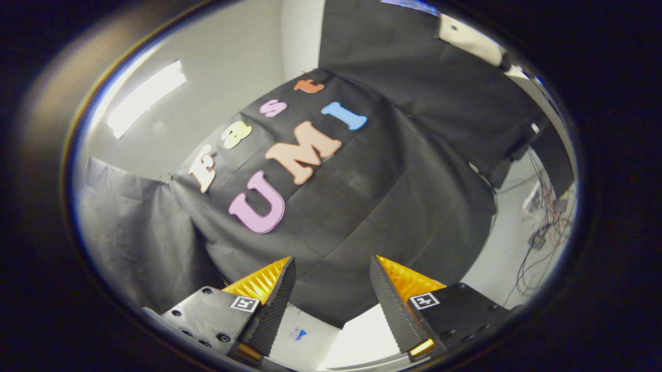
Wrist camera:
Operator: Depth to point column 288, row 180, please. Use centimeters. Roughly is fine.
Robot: 81 cm.
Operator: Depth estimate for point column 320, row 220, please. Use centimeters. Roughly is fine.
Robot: 76 cm.
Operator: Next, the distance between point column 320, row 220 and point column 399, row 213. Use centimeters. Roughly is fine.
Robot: 37 cm.
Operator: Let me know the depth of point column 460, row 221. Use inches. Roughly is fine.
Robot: 29 in.
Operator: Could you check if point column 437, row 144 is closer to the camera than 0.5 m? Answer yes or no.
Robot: No.
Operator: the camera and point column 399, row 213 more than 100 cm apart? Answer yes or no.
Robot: No.
